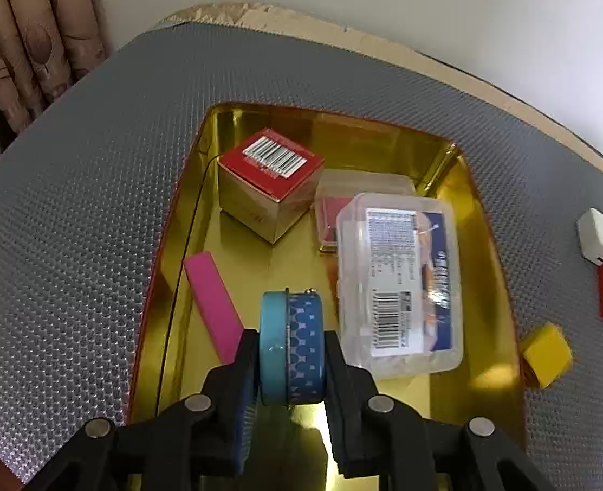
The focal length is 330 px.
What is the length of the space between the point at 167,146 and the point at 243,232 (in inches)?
4.14

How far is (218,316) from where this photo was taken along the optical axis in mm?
145

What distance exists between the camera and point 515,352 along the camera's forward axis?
0.135m

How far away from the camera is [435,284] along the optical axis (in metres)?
0.160

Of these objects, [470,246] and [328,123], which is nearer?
[470,246]

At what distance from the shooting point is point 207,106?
275 millimetres

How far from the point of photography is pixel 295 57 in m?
0.339

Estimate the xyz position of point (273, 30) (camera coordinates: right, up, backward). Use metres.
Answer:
(-0.034, 0.284, -0.372)

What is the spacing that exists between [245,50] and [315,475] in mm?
405

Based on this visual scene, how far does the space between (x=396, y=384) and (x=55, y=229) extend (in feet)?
0.822

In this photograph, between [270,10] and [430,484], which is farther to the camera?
[270,10]

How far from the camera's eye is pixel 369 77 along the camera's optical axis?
1.094ft

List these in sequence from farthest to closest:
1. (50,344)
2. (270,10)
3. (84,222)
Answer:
(270,10) > (84,222) > (50,344)

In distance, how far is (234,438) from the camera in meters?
0.069

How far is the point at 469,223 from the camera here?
7.39 inches

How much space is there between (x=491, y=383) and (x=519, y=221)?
0.174m

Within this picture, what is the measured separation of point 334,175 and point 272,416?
0.155 m

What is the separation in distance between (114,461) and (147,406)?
68 mm

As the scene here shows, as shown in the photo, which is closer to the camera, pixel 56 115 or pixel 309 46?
pixel 56 115

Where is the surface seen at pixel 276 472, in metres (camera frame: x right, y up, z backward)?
(-0.012, -0.117, -0.142)

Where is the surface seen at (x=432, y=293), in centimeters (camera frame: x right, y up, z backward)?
(6.7, -2.4, -15.9)

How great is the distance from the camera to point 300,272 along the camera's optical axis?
0.201 m

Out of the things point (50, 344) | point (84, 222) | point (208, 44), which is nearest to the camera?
point (50, 344)
